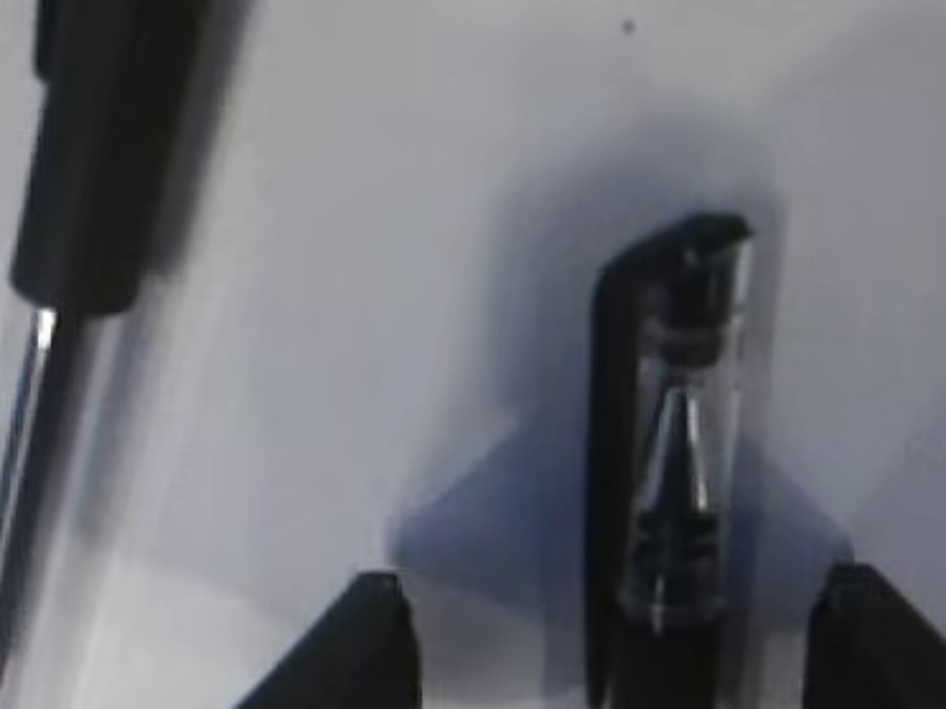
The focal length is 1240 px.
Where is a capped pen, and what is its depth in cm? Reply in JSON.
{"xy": [670, 547], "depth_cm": 11.0}
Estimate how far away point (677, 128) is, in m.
0.104
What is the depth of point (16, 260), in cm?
10.5
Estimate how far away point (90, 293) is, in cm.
10.5
